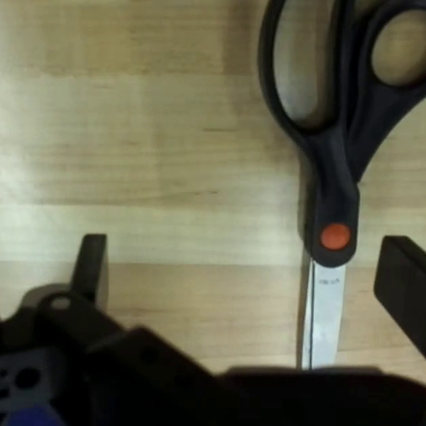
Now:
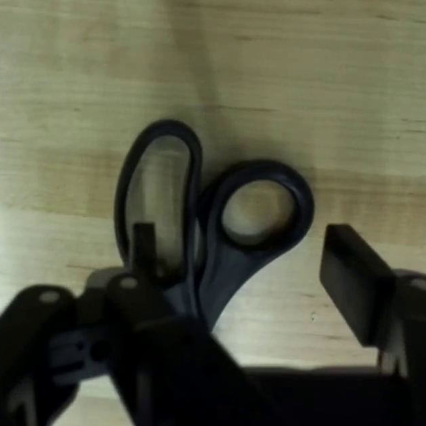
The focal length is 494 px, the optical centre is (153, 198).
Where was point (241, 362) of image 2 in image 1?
[384, 216]
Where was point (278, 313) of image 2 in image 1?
[424, 160]
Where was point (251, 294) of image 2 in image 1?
[396, 141]
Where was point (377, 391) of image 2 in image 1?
on the gripper
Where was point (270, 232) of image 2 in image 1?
[418, 72]
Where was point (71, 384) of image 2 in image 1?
on the gripper
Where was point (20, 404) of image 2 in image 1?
on the gripper
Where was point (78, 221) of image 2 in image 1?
[215, 80]
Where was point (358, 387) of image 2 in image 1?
on the gripper
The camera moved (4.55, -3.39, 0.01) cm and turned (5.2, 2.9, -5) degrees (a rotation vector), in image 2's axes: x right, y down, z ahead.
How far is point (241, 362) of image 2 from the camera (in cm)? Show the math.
In image 1: (384, 216)
Lens distortion: small
Without the rotation = (384, 216) rotated by (-5.2, -2.9, 5) degrees = (352, 279)
Shift in x = 352 - 241 = 111 px
Pixels from centre = 352 - 153 = 199 px
Depth = (focal length * move right - pixels from centre * move ahead) / shift = (494 * 4.55 - 199 * 0.01) / 111 = (2247.7 - 1.99) / 111 = 2245.71 / 111 = 20.2 cm
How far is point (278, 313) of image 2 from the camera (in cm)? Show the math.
In image 1: (424, 160)
Lens distortion: small
Without the rotation = (424, 160) rotated by (-5.2, -2.9, 5) degrees = (392, 227)
Shift in x = 392 - 278 = 114 px
Pixels from centre = 392 - 153 = 239 px
Depth = (focal length * move right - pixels from centre * move ahead) / shift = (494 * 4.55 - 239 * 0.01) / 114 = (2247.7 - 2.39) / 114 = 2245.31 / 114 = 19.7 cm
